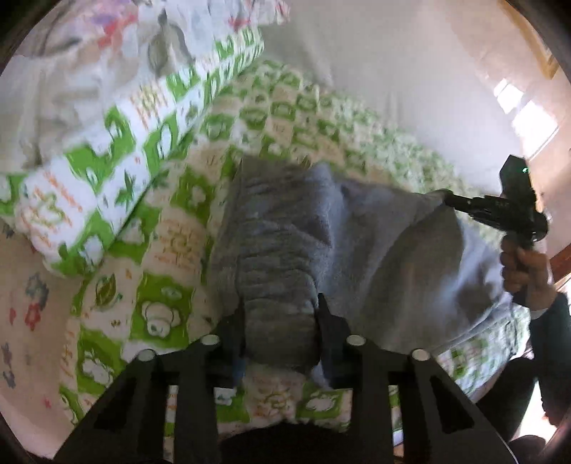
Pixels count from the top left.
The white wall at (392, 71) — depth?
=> 35.4 cm.
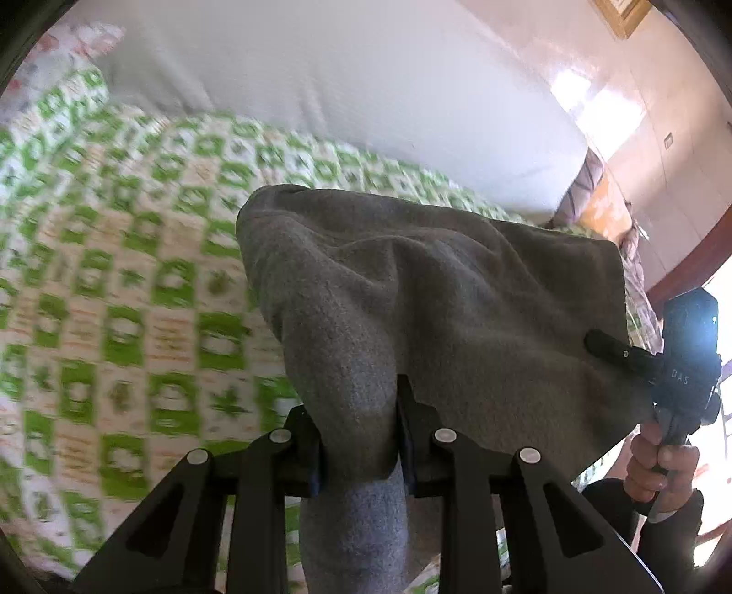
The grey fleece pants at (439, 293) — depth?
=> 14.0 cm.
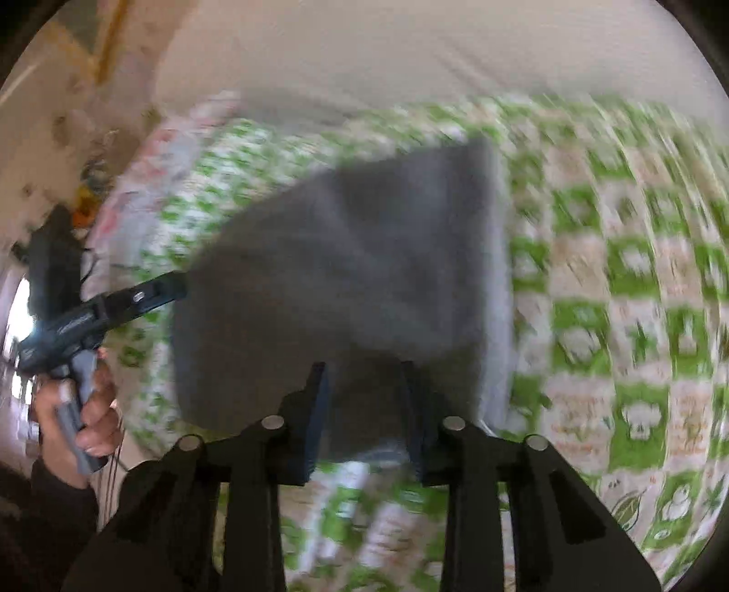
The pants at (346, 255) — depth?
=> 15.7 cm.
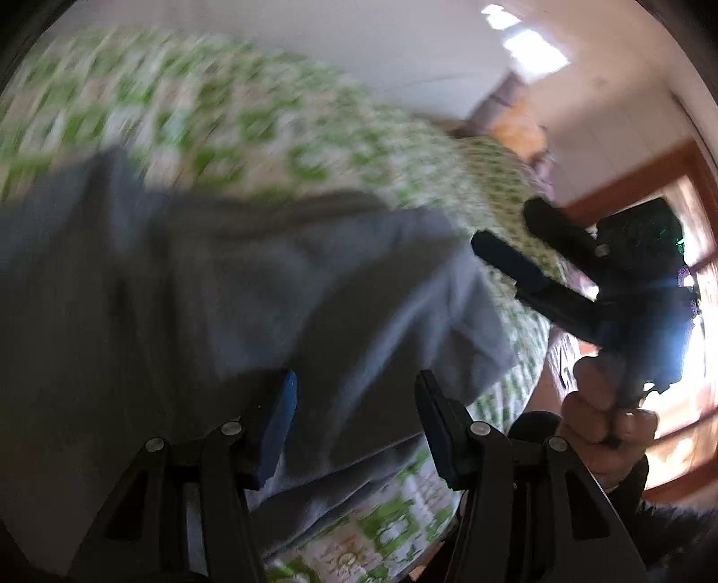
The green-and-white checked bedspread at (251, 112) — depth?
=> 18.7 cm.
